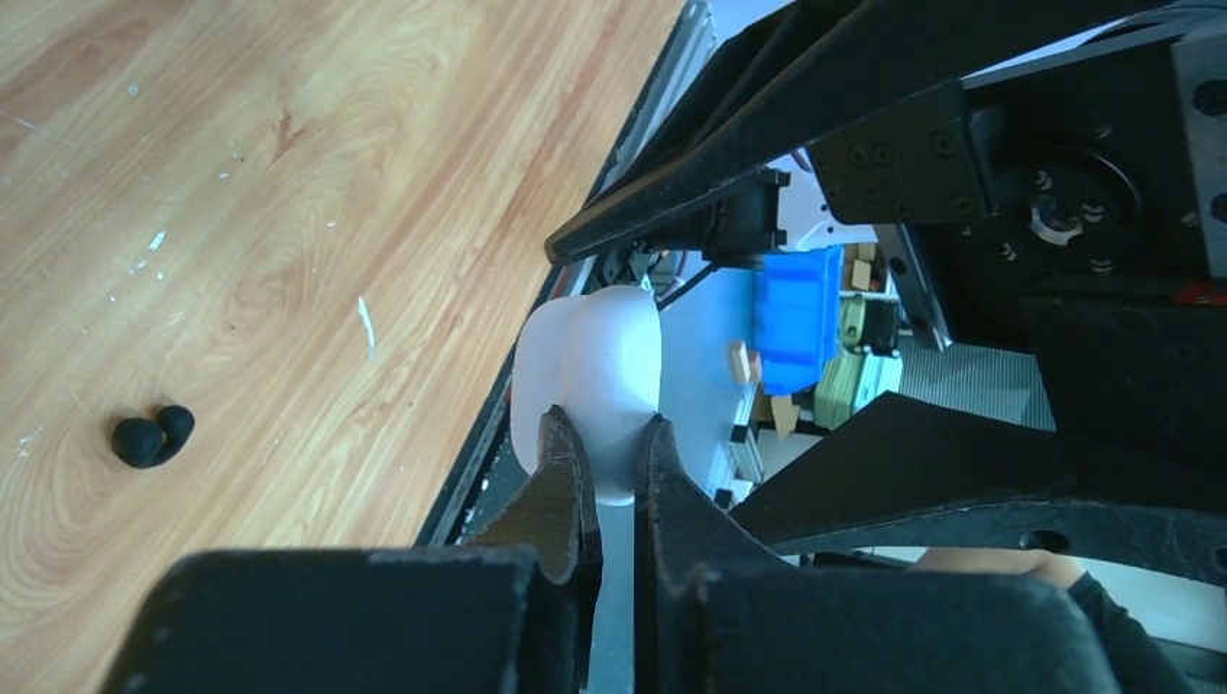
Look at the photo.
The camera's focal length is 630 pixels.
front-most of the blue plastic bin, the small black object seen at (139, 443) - The small black object.
